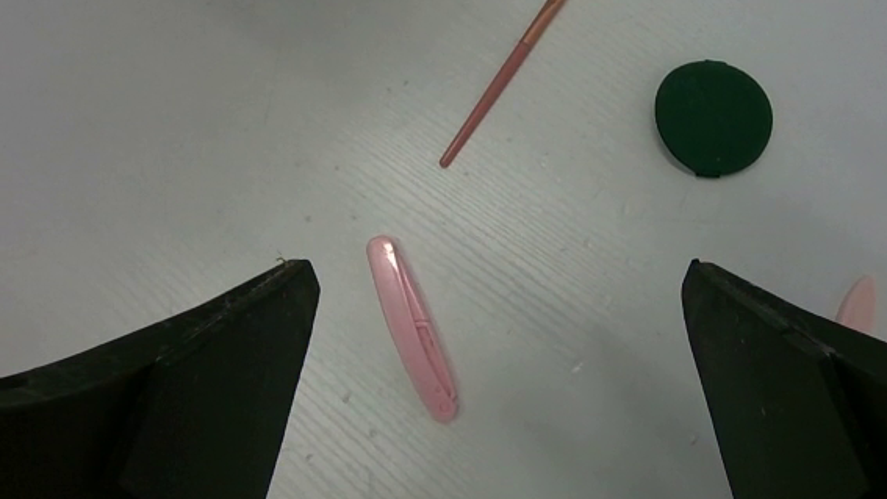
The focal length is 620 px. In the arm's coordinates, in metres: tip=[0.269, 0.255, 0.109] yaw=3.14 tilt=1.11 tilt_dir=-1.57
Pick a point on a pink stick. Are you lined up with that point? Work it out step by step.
Pink stick: pixel (413, 327)
Going straight down, the gripper lands at: (504, 305)
Gap right in the image ≈ -0.037 m
Gap up in the image ≈ -0.009 m
Image right, in the arm's axes = (cos(yaw), sin(yaw)) = (cos(3.14), sin(3.14)) = (-1.000, 0.002)
Image up, in the arm's axes = (-sin(yaw), cos(yaw)) = (-0.002, -1.000)
Move = gap right × image right + gap up × image up = -0.037 × (-1.000, 0.002) + (-0.009) × (-0.002, -1.000) = (0.037, 0.009) m
Goal = tip + move = (0.269, 0.255) + (0.037, 0.009) = (0.306, 0.264) m
Distance to move = √(0.037² + 0.009²) = 0.038 m
Lined up (within 0.02 m)? 0.038 ≥ 0.02, so no
